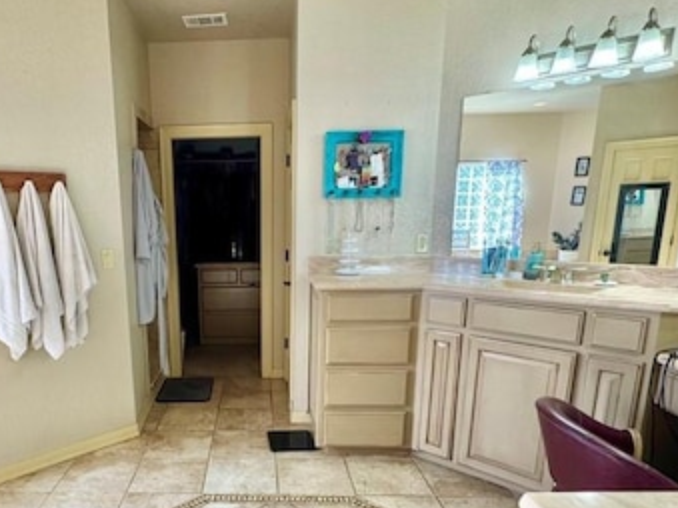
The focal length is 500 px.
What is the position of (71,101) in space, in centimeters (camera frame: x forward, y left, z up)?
(255, 144, 81)

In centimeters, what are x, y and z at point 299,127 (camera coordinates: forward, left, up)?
(320, 29, 74)

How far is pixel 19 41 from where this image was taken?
2.36 m

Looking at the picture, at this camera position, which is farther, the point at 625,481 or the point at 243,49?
the point at 243,49

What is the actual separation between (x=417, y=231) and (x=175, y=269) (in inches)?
80.2

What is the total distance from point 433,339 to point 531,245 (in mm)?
795

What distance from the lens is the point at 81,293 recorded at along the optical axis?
8.01 feet

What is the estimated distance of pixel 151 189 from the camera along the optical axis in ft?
11.0

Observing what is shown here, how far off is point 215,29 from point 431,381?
112 inches

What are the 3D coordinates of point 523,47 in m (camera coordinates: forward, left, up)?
(3.10, -0.89, 1.04)

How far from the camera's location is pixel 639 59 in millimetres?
2779

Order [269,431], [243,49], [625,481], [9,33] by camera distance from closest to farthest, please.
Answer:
[625,481] < [9,33] < [269,431] < [243,49]

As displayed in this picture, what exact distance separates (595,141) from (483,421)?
1521 mm

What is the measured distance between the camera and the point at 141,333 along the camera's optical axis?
3202 mm

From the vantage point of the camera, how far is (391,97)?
128 inches

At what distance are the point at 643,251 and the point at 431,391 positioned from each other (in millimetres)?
1194

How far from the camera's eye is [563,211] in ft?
9.91

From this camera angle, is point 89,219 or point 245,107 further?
point 245,107

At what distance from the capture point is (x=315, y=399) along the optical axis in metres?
3.06

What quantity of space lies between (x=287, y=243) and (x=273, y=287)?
0.39m

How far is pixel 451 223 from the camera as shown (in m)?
3.26

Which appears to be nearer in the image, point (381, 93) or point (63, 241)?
point (63, 241)

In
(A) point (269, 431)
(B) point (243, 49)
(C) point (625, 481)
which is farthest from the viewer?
(B) point (243, 49)
